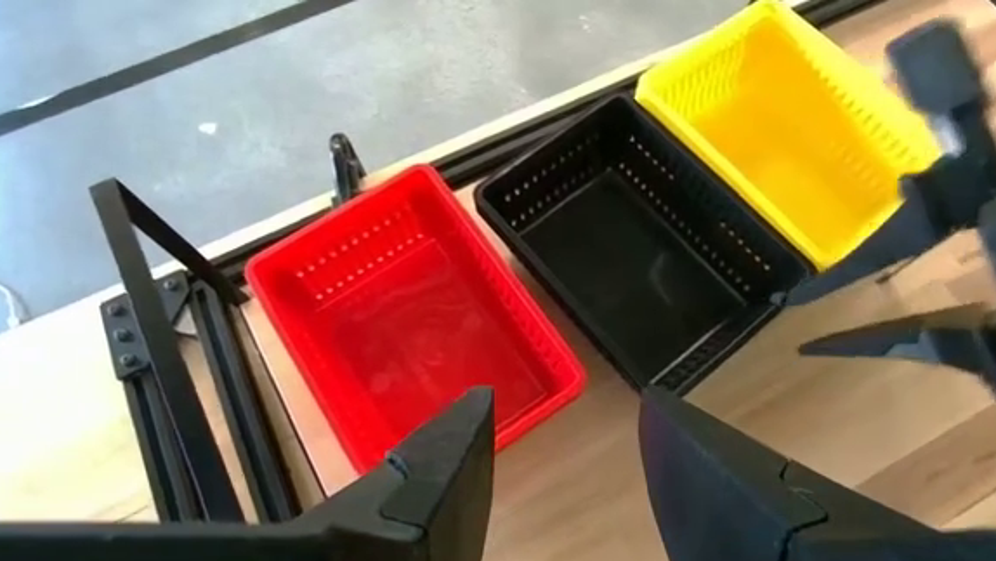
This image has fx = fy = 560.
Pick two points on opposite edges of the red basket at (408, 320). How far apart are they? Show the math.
Real size ~ 11.7 cm
Edge pixels: (312, 390), (514, 274)
Size in the image = sqrt((514 - 312)**2 + (390 - 274)**2) = 233 px
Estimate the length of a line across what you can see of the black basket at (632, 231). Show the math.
Real size ~ 11.7 cm
Edge pixels: (564, 306), (713, 174)
Size in the image = sqrt((713 - 564)**2 + (306 - 174)**2) = 199 px
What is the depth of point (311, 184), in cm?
144.7
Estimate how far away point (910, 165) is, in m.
0.328
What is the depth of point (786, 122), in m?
0.390
